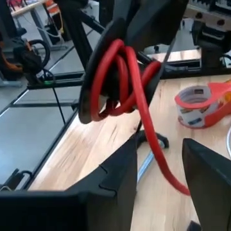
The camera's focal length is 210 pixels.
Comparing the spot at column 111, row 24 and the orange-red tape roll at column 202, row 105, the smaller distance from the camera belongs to the spot at column 111, row 24.
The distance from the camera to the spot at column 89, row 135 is 50.3 cm.
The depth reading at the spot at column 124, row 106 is 12.0 cm.
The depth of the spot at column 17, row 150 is 183.1 cm.
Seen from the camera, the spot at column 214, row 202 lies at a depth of 6.7 cm.
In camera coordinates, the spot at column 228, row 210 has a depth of 5.8 cm.
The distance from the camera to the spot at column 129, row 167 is 7.6 cm.
